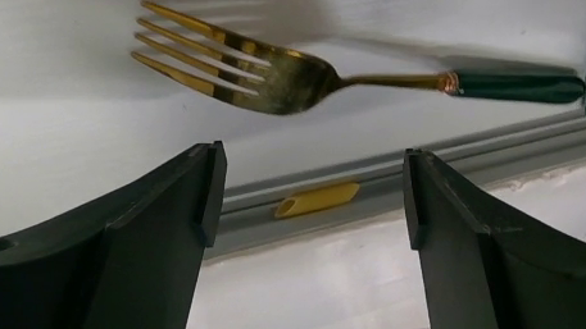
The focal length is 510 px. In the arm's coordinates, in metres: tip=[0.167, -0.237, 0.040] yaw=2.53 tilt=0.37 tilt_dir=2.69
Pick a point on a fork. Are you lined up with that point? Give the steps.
Fork: pixel (269, 78)
Going straight down, the gripper lands at: (280, 87)
Gap right in the image ≈ -0.006 m
Gap up in the image ≈ 0.021 m
Image right, in the arm's axes = (cos(yaw), sin(yaw)) = (cos(2.53), sin(2.53)) = (-0.819, 0.574)
Image up, in the arm's axes = (-sin(yaw), cos(yaw)) = (-0.574, -0.819)
Move = gap right × image right + gap up × image up = -0.006 × (-0.819, 0.574) + 0.021 × (-0.574, -0.819) = (-0.007, -0.021) m
New position = tip + move = (0.167, -0.237) + (-0.007, -0.021) = (0.160, -0.258) m
Length of the move = √((-0.007)² + (-0.021)²) = 0.022 m
Lined up (within 0.02 m)? 0.022 ≥ 0.02, so no
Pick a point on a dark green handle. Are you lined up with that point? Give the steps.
Dark green handle: pixel (486, 85)
Going straight down, the gripper lands at: (280, 87)
Gap right in the image ≈ 0.076 m
Gap up in the image ≈ -0.015 m
Image right, in the arm's axes = (cos(yaw), sin(yaw)) = (cos(2.53), sin(2.53)) = (-0.819, 0.574)
Image up, in the arm's axes = (-sin(yaw), cos(yaw)) = (-0.574, -0.819)
Move = gap right × image right + gap up × image up = 0.076 × (-0.819, 0.574) + (-0.015) × (-0.574, -0.819) = (-0.054, 0.056) m
New position = tip + move = (0.167, -0.237) + (-0.054, 0.056) = (0.113, -0.181) m
Length of the move = √((-0.054)² + 0.056²) = 0.078 m
Lined up (within 0.02 m)? 0.078 ≥ 0.02, so no
